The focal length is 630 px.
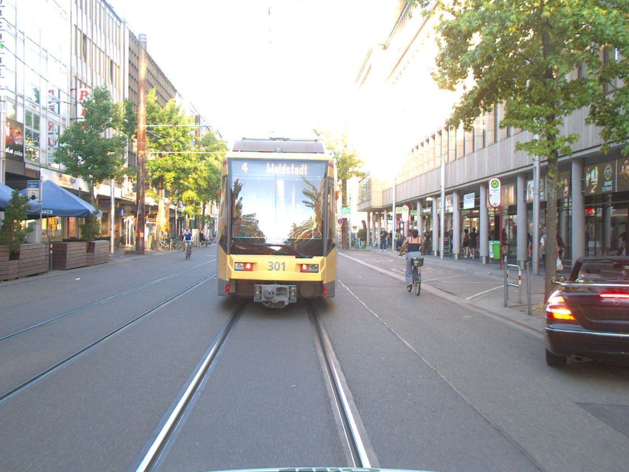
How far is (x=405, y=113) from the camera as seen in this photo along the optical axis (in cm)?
5037

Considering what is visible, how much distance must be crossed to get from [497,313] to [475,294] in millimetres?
3830

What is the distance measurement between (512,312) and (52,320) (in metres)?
9.04

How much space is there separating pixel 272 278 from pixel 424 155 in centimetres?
3397

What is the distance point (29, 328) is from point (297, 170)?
17.5ft

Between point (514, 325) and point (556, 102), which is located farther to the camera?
point (556, 102)

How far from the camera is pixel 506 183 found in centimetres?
3240

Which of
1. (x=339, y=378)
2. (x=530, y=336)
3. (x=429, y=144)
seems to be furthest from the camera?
(x=429, y=144)

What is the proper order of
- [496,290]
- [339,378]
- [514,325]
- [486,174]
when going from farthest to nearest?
[486,174] → [496,290] → [514,325] → [339,378]

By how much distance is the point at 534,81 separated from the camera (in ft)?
45.5

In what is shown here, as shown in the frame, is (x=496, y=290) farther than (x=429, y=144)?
No

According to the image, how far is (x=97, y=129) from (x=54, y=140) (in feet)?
23.6

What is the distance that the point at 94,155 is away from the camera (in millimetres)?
29795

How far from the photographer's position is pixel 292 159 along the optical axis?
39.2 feet

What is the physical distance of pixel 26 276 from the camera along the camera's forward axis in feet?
65.0

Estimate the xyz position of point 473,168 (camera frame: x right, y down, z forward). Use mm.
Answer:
(8005, -3250, 32118)

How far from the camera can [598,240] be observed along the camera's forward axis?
26890mm

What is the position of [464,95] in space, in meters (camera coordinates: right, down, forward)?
(3.65, -3.26, 15.53)

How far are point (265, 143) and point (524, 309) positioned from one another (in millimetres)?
6786

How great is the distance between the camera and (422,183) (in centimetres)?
4414

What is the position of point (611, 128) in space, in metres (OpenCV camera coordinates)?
(7.02, -2.41, 15.22)

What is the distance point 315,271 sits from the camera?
11440 mm

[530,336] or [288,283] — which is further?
[288,283]
